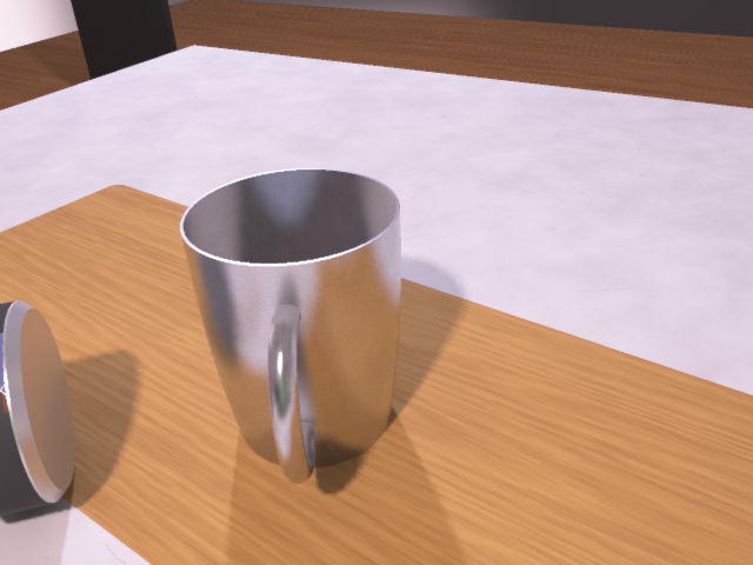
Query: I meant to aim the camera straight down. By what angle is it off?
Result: approximately 59 degrees
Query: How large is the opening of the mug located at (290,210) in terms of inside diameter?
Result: approximately 9 cm
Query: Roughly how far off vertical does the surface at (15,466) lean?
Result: approximately 3 degrees
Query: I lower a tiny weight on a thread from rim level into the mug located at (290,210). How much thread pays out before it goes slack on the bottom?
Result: approximately 11 cm
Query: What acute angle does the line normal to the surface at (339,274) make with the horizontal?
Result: approximately 0 degrees
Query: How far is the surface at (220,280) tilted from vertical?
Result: approximately 0 degrees
